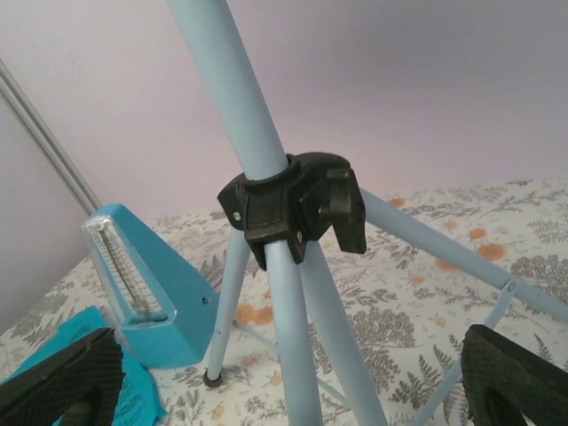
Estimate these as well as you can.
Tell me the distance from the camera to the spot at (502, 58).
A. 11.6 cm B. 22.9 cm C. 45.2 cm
C. 45.2 cm
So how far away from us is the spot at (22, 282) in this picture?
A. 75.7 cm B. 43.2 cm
A. 75.7 cm
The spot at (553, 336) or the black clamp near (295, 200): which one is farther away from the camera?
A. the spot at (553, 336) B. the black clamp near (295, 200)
A. the spot at (553, 336)
